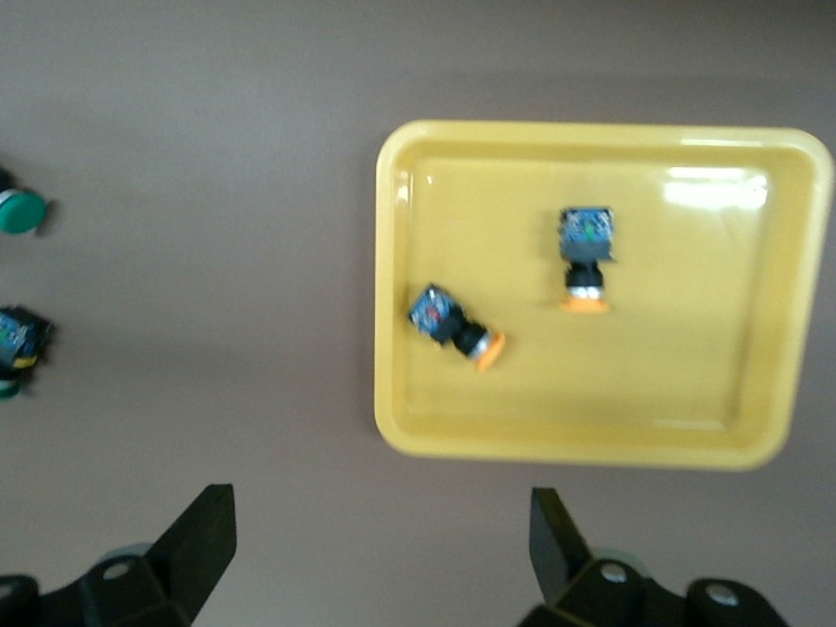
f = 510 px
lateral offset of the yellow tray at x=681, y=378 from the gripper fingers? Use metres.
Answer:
right 0.233 m
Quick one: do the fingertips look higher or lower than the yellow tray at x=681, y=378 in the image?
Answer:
lower
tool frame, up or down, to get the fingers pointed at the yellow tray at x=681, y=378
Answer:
down
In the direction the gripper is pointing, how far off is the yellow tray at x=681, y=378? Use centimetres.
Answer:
approximately 25.9 cm
